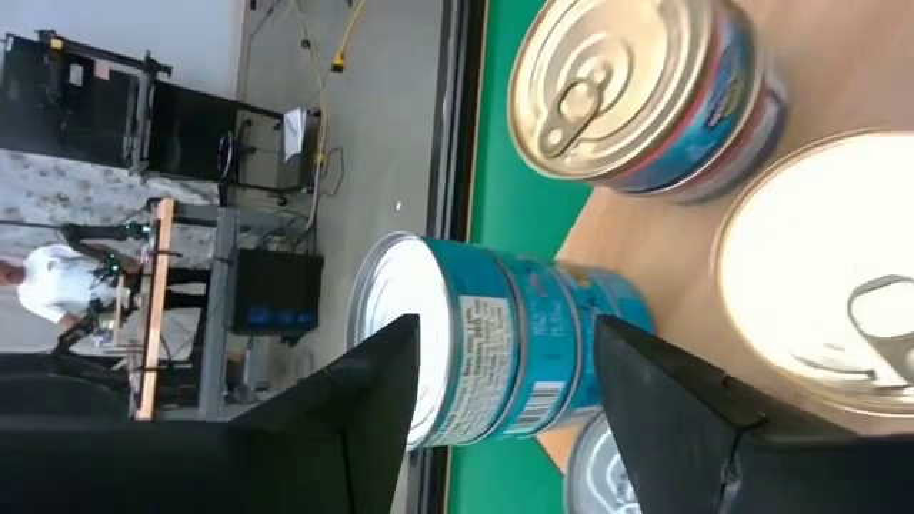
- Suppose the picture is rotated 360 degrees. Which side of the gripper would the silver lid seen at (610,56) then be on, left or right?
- right
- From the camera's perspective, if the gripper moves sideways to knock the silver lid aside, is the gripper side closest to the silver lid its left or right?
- right
